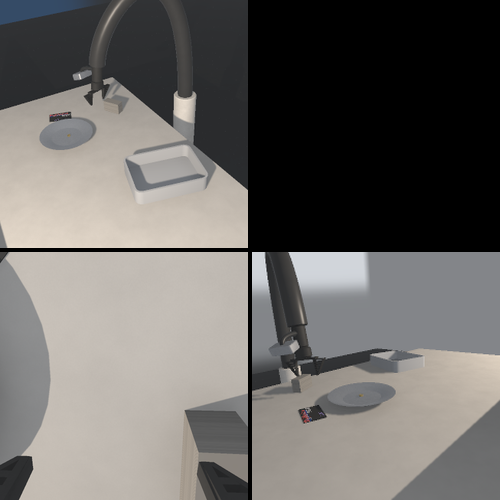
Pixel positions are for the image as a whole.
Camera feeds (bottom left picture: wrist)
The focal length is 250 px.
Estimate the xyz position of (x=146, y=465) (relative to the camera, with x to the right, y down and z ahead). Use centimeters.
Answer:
(1.5, 5.9, 16.3)

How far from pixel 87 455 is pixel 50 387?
52 millimetres

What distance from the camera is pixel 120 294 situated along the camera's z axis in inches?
5.23

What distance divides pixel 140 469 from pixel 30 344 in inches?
4.19

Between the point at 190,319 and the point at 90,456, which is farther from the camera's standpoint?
the point at 90,456

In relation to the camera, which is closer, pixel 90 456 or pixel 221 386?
pixel 221 386

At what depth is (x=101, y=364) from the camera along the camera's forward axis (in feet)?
0.477

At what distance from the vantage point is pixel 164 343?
0.139 metres

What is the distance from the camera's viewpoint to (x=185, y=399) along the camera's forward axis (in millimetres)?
147

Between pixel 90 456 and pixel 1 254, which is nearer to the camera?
pixel 1 254

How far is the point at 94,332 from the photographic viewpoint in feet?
0.460

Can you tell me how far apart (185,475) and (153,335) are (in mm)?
83

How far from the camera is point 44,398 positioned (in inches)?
6.12

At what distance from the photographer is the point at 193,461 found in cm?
12.0

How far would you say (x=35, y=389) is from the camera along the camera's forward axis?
0.154m

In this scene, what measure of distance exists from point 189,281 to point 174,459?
0.353 feet

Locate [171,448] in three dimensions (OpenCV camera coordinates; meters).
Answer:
(0.030, 0.046, 0.158)

